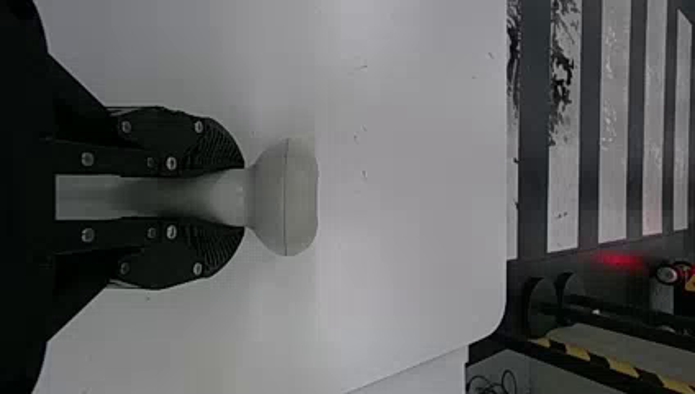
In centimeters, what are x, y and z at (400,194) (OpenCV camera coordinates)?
(4.2, -0.1, 31.1)

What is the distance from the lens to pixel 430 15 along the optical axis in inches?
13.07

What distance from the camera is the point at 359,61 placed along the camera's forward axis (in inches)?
11.21

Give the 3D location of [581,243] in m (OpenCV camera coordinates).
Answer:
(1.437, 0.305, 2.227)

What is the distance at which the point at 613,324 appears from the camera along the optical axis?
166.6 cm

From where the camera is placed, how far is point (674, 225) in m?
3.40

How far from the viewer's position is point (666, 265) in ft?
10.56

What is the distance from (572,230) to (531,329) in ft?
2.28

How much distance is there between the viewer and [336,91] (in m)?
0.27

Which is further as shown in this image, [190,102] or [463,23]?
[463,23]

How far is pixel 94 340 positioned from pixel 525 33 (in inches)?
84.15

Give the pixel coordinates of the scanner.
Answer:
(286, 197)

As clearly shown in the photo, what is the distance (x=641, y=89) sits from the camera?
2829 mm

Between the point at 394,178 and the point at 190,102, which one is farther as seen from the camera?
the point at 394,178

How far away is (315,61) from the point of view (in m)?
0.26

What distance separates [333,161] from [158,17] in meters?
0.14

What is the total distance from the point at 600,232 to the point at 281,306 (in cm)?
277.2

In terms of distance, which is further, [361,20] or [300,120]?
[361,20]
